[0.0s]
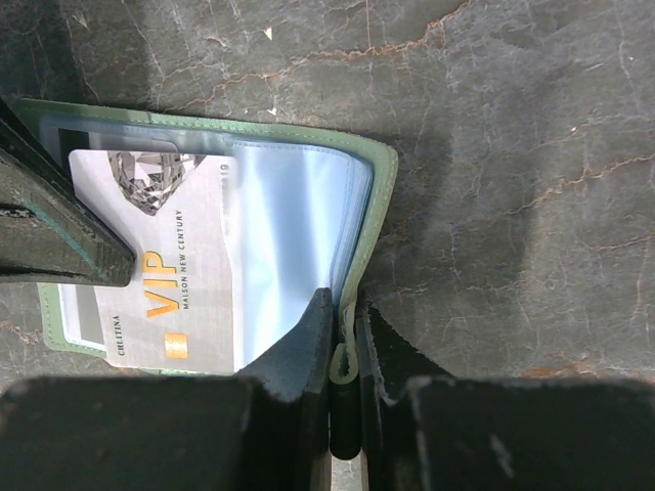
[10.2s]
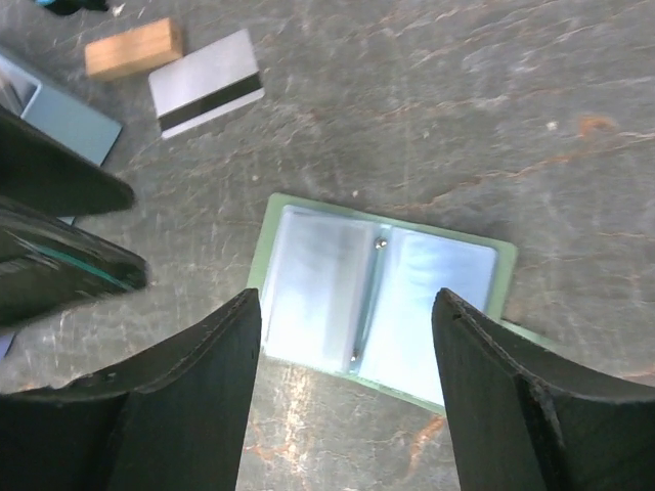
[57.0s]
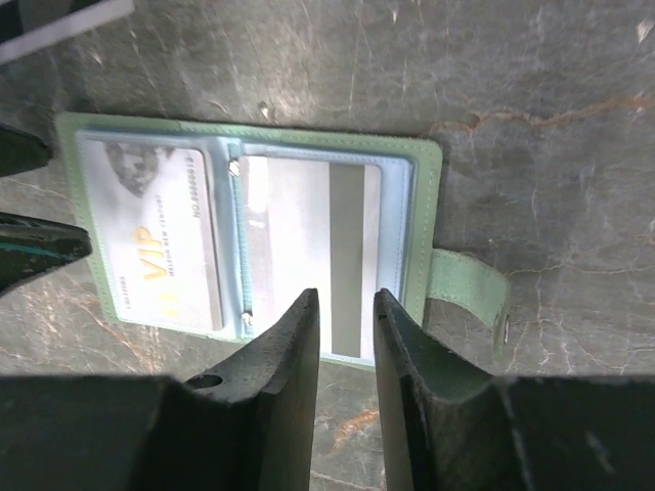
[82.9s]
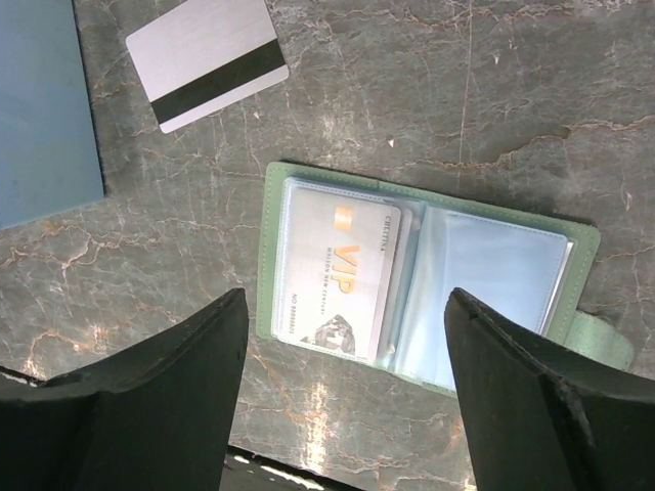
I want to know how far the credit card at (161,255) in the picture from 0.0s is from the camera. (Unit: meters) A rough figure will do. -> 0.16
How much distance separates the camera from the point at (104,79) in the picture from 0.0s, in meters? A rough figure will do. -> 0.16
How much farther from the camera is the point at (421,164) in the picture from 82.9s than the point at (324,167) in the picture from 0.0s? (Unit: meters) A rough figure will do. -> 0.06
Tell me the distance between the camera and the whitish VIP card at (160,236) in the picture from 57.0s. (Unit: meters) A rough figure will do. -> 0.19
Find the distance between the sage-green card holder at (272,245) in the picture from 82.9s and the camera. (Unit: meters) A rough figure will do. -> 0.24
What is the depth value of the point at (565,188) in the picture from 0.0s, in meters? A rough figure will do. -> 0.12
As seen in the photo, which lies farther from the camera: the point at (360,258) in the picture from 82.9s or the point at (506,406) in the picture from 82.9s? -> point at (360,258) in the picture from 82.9s
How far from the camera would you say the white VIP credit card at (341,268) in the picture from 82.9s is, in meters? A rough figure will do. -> 0.22
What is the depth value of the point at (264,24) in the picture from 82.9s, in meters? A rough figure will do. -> 0.21
